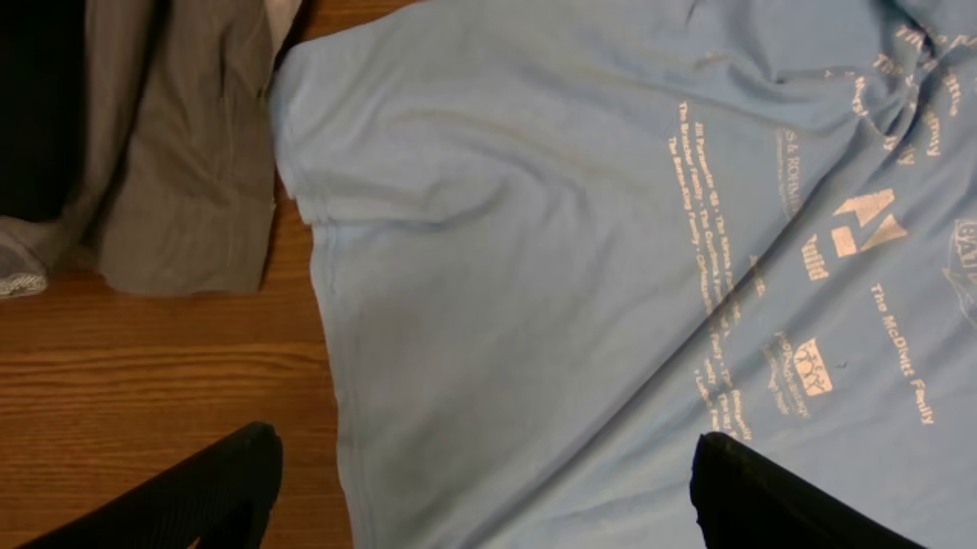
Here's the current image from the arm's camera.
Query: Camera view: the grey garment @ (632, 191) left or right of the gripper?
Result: Right.
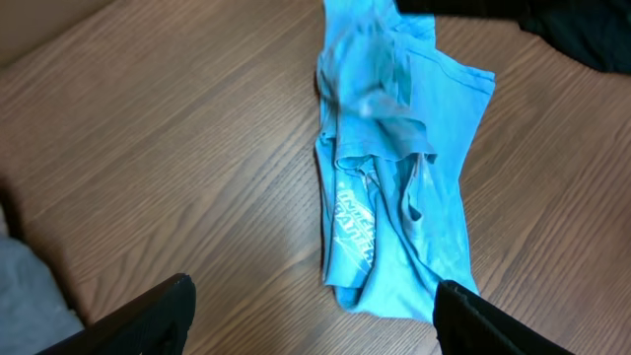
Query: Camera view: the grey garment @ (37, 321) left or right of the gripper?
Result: Left.
